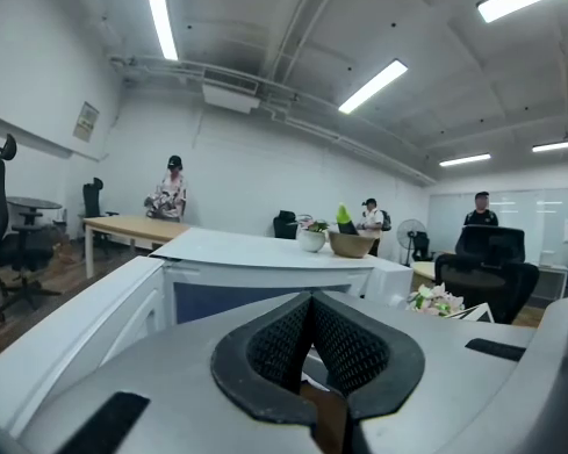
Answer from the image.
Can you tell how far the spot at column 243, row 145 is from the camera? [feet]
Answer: 11 ft
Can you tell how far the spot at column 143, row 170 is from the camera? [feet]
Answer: 9 ft
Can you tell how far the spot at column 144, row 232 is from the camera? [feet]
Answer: 4 ft
